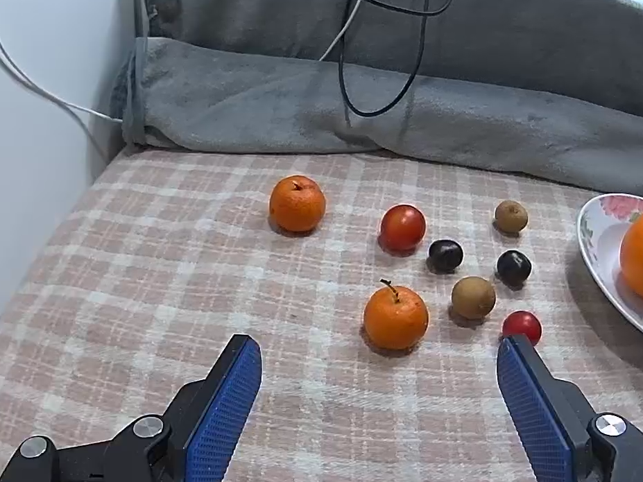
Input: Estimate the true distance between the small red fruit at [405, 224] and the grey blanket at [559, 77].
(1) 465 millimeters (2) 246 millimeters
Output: 2
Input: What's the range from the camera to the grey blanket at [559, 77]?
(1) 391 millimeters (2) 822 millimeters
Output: 1
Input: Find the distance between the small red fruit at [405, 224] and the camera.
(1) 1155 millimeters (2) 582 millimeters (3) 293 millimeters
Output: 3
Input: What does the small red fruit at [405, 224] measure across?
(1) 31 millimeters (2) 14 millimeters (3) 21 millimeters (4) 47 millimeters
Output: 1
